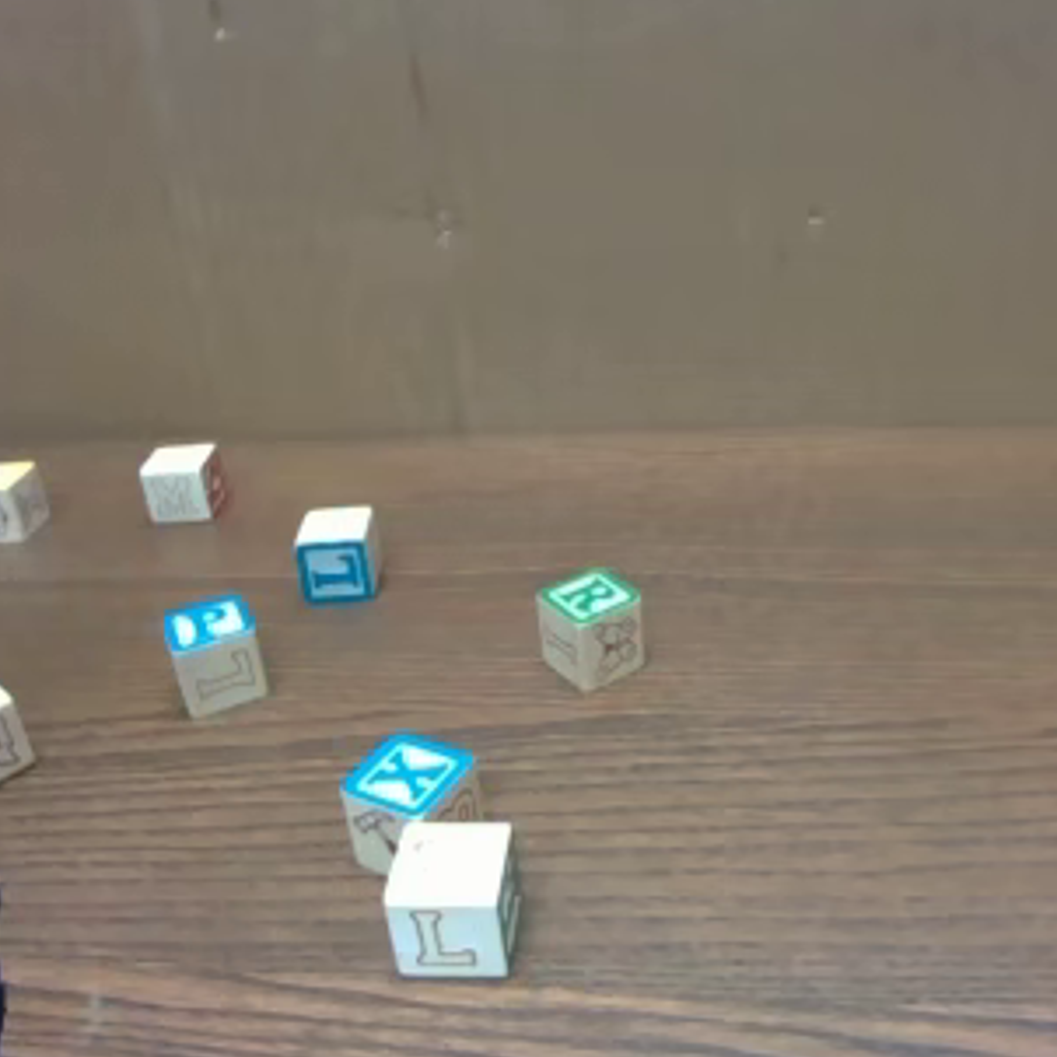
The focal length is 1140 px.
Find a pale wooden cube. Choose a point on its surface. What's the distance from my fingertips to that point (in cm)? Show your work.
Where the fingertips would meet: at (600, 930), depth ≈ 9.5 cm
Pale wooden cube: at (453, 883), depth ≈ 29.9 cm
Ahead = object depth − fingertip depth = 29.9 − 9.5 = 20.4 cm
Right of the fingertips ≈ -3.9 cm
Down from the fingertips ≈ 6.3 cm
Distance = √(ahead² + right² + down²) = √(20.4² + (-3.9)² + 6.3²) = 21.7 cm
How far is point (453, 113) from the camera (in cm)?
57.0
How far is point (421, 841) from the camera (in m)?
0.313
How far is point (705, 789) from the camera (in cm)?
36.7
